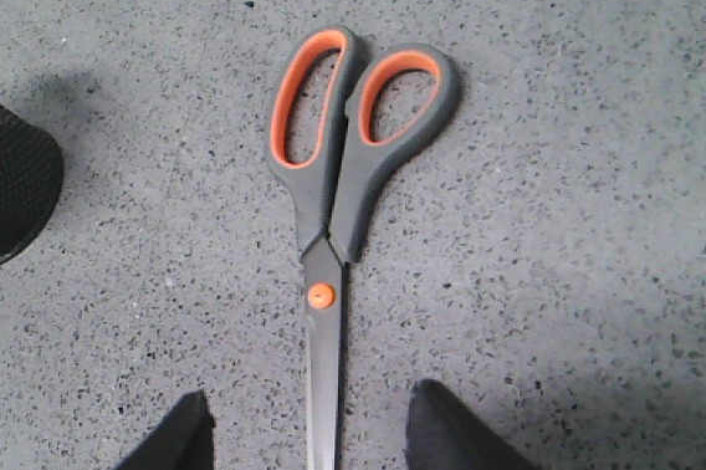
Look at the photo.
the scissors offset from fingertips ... 1.0 cm to the right, 1.5 cm up, 14.0 cm forward
